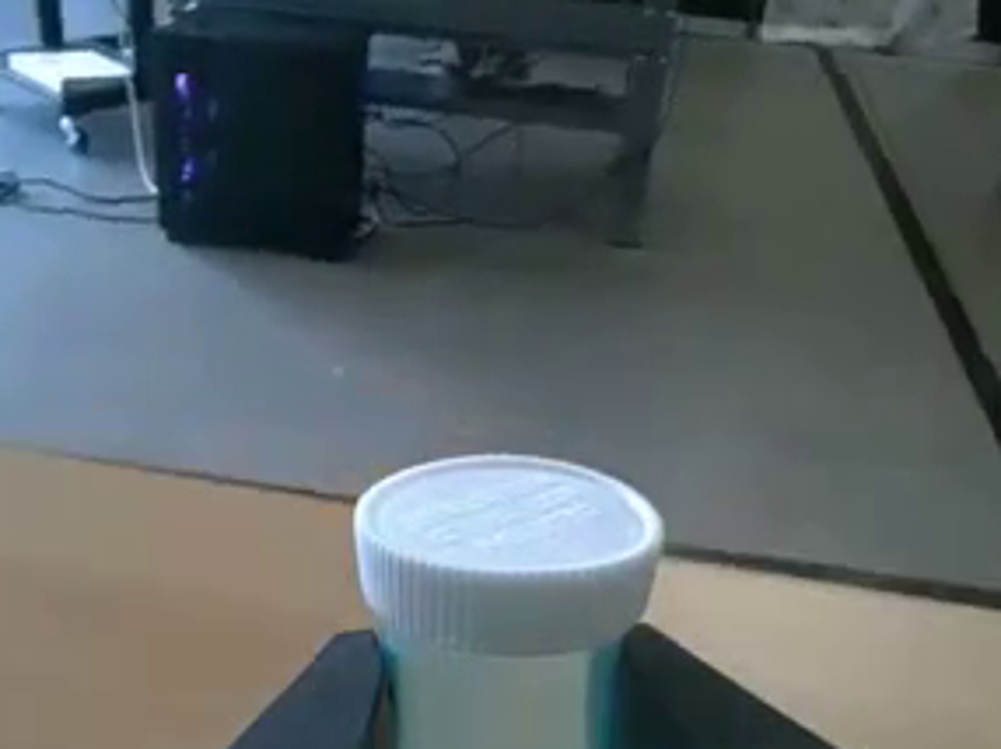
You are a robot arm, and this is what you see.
What's the minimum gripper opening that fits around the white cap at <505, 544>? Reply in plain English.

Something like 2.5 cm.

What's the depth of the white cap at <505, 544> in this frame? Reply in plain English.

Roughly 9.5 cm.

